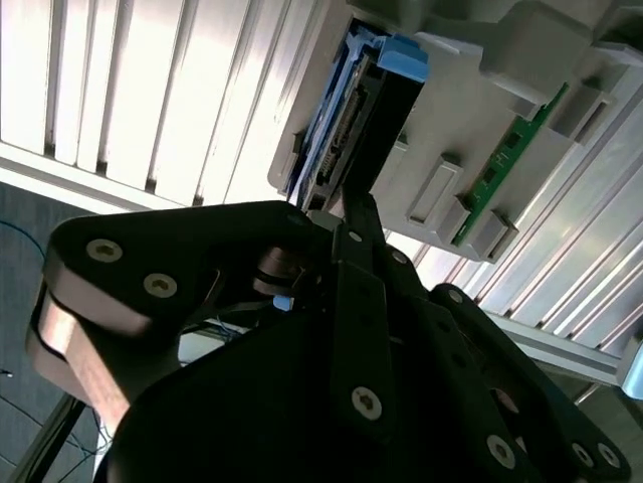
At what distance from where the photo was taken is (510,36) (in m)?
0.142

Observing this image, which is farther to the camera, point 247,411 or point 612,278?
point 612,278

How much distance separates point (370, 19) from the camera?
0.226 m

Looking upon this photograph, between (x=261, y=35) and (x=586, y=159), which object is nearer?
(x=261, y=35)

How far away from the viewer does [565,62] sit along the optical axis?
0.472 ft

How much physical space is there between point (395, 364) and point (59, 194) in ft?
1.124

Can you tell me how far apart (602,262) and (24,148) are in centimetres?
50.5

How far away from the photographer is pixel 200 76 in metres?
0.283

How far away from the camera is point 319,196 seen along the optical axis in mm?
161

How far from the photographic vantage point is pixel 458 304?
11.6 centimetres

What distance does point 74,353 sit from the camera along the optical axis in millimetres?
75

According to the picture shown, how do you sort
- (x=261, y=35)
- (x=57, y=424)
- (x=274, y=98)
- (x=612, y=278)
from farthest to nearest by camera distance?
(x=57, y=424)
(x=612, y=278)
(x=274, y=98)
(x=261, y=35)

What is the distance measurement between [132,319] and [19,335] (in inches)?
74.56

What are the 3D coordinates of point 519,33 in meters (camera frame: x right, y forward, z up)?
(0.071, 0.140, 0.073)

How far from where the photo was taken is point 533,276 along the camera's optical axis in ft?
1.216

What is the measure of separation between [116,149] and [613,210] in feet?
1.359

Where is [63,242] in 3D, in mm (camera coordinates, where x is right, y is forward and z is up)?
(-48, 73, -1)

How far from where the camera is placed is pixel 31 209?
1276 mm

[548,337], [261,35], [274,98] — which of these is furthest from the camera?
[548,337]

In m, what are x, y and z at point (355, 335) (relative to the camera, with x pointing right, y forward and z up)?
(0.007, 0.078, -0.019)

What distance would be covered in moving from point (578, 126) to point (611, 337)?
26.3cm

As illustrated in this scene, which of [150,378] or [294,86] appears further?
[294,86]

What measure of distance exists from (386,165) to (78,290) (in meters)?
0.256
